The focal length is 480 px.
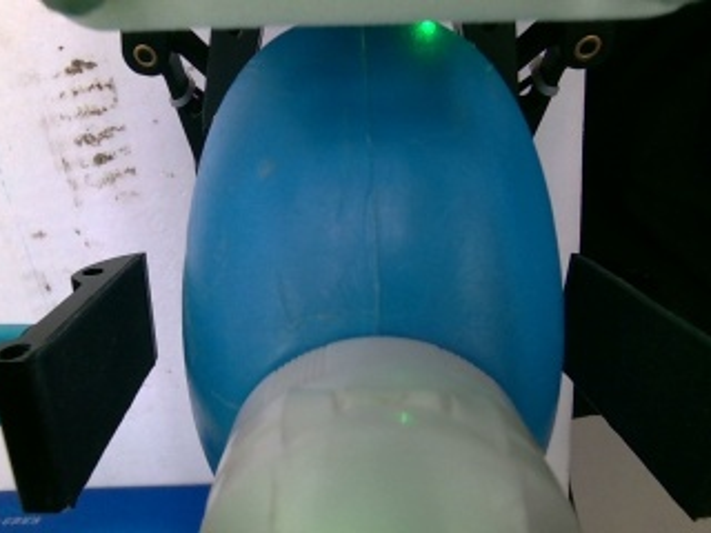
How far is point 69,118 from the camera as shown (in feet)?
0.769

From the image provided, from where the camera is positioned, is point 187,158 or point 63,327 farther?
point 187,158

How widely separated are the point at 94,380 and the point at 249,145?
49 millimetres

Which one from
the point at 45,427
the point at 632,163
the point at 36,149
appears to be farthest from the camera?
the point at 632,163

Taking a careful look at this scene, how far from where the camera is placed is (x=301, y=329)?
0.069 metres

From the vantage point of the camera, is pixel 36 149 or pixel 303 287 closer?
pixel 303 287

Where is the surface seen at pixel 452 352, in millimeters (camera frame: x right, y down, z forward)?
(14, 12, 71)

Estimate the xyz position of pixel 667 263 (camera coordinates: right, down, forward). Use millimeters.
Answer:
(221, -2, 363)

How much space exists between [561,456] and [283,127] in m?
0.305

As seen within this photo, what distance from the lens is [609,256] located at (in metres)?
0.375

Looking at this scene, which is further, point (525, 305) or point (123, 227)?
point (123, 227)

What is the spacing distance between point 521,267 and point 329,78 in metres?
0.041

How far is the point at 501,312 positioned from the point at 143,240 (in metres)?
0.230

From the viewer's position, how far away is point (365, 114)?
7.2 centimetres

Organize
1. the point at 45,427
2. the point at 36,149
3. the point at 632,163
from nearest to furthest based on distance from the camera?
1. the point at 45,427
2. the point at 36,149
3. the point at 632,163

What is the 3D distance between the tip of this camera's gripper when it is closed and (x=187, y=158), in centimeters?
16.7

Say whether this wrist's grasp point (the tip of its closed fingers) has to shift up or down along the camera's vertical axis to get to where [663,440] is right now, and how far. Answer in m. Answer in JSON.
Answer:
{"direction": "down", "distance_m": 0.020}

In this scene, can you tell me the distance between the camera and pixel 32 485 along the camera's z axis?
0.227ft

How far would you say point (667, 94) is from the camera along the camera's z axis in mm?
328

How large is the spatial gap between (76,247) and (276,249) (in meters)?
0.237

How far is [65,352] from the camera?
70 millimetres

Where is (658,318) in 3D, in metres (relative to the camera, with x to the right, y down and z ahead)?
(0.047, 0.008, 0.080)

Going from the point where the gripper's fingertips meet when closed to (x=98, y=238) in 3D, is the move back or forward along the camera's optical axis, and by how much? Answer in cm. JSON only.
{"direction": "forward", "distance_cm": 14.1}

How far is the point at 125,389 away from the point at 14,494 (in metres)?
0.316

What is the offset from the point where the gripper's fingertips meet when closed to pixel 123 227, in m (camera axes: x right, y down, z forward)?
(-0.126, -0.029, 0.139)

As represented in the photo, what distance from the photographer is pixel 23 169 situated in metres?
0.242

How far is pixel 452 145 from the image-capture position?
0.073 metres
